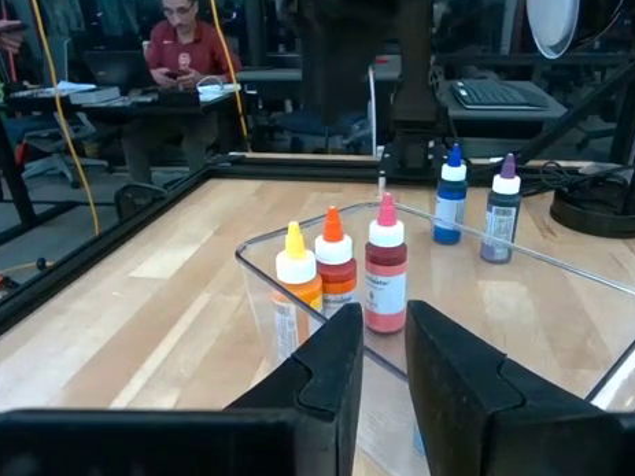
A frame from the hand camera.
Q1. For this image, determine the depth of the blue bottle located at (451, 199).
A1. Looks like 50.4 centimeters.

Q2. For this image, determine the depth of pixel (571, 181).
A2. Looks like 60.6 centimeters.

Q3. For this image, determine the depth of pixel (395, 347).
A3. Looks like 35.9 centimeters.

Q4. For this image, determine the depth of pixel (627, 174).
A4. Looks like 59.7 centimeters.

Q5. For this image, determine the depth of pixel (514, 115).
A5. Looks like 102.6 centimeters.

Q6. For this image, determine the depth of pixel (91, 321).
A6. Looks like 41.7 centimeters.

